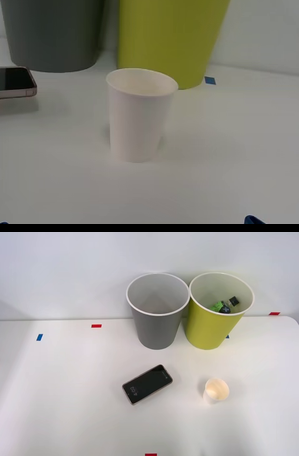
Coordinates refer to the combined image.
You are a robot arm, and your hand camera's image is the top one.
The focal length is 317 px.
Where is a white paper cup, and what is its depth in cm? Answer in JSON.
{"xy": [140, 114], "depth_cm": 29.5}
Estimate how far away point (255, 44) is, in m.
0.640
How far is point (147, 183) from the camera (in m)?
0.311
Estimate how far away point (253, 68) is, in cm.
66.9
